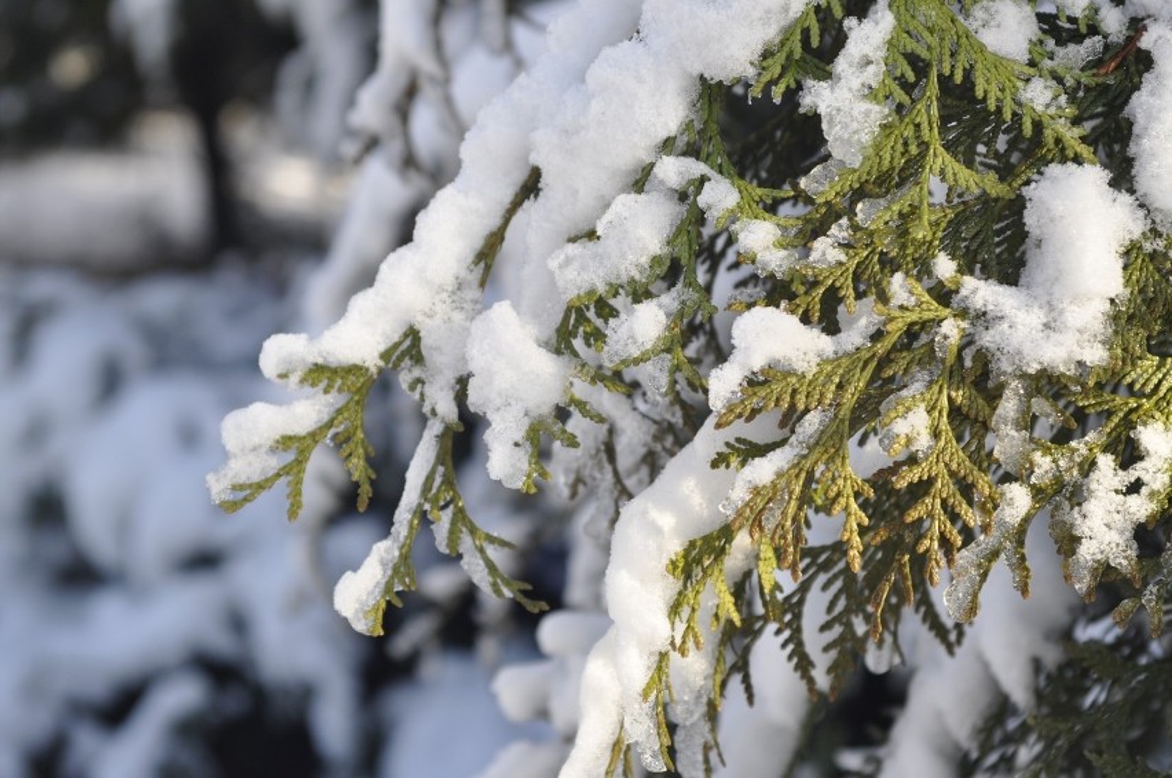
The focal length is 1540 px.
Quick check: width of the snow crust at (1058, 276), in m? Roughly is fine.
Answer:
Roughly 0.03 meters.
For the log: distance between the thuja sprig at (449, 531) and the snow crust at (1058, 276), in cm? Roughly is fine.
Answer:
Roughly 17 centimeters.
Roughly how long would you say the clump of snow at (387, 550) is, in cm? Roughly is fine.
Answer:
Roughly 6 centimeters.
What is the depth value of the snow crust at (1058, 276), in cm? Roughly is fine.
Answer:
Roughly 37 centimeters.
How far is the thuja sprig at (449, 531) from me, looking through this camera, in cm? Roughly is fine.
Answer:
Roughly 42 centimeters.
